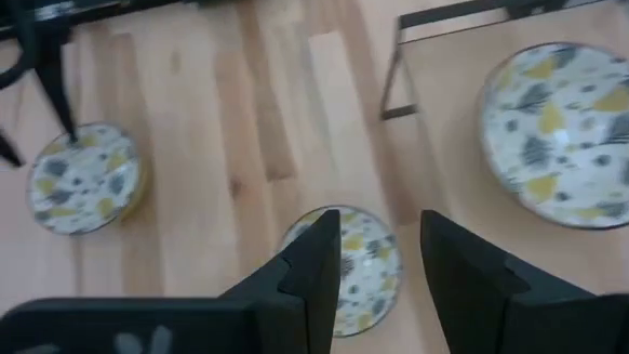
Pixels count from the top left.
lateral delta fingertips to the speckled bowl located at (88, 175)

12.5 in left.

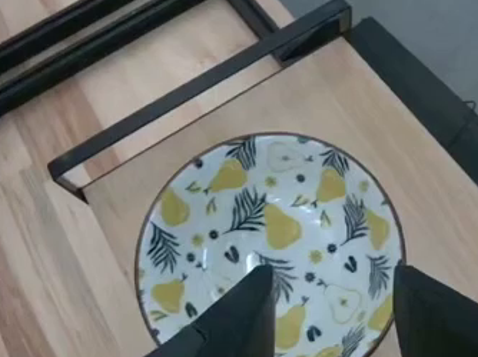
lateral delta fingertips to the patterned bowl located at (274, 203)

0.8 in left.

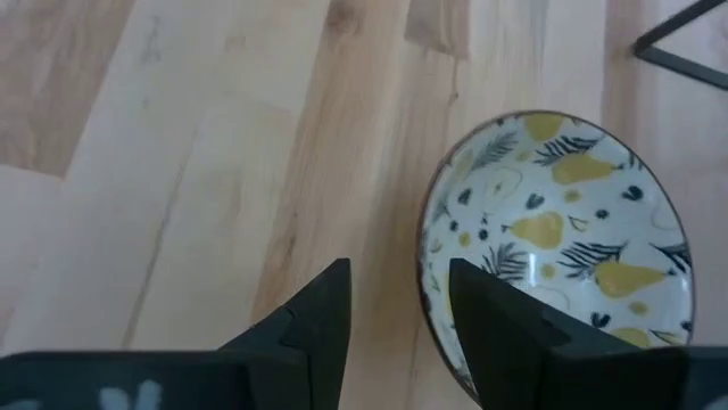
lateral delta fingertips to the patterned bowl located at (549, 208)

3.1 in right.

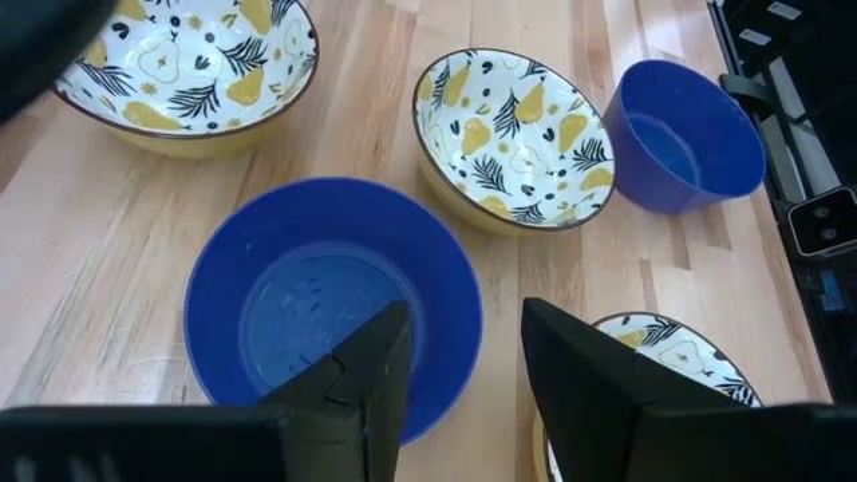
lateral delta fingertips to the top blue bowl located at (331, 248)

2.5 in left.

